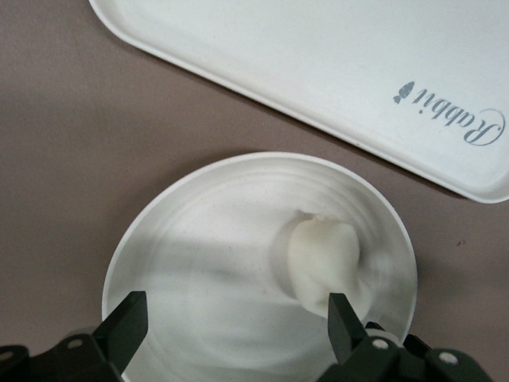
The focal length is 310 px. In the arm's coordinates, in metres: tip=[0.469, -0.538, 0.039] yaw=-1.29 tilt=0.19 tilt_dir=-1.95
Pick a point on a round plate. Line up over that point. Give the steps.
Round plate: at (203, 248)
Going straight down, the gripper lands at: (232, 275)
Error right in the picture ≈ -0.017 m
Error up in the picture ≈ 0.021 m
Picture right, in the arm's axes = (cos(yaw), sin(yaw)) = (cos(-1.29), sin(-1.29)) = (0.277, -0.961)
Picture up, in the arm's axes = (-sin(yaw), cos(yaw)) = (0.961, 0.277)
Move = error right × picture right + error up × picture up = -0.017 × (0.277, -0.961) + 0.021 × (0.961, 0.277) = (0.015, 0.022) m
Goal = tip + move = (0.469, -0.538) + (0.015, 0.022) = (0.484, -0.516) m
Length of the move = √(0.015² + 0.022²) = 0.027 m
Lined up before the move (within 0.02 m)? 0.027 ≥ 0.02, so no
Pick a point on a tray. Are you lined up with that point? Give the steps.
Tray: at (402, 79)
Going straight down, the gripper lands at: (232, 275)
Error right in the picture ≈ 0.112 m
Error up in the picture ≈ 0.124 m
Picture right, in the arm's axes = (cos(yaw), sin(yaw)) = (cos(-1.29), sin(-1.29)) = (0.277, -0.961)
Picture up, in the arm's axes = (-sin(yaw), cos(yaw)) = (0.961, 0.277)
Move = error right × picture right + error up × picture up = 0.112 × (0.277, -0.961) + 0.124 × (0.961, 0.277) = (0.150, -0.073) m
Goal = tip + move = (0.469, -0.538) + (0.150, -0.073) = (0.619, -0.611) m
Length of the move = √(0.150² + (-0.073)²) = 0.167 m
Lined up (within 0.02 m)? 0.167 ≥ 0.02, so no
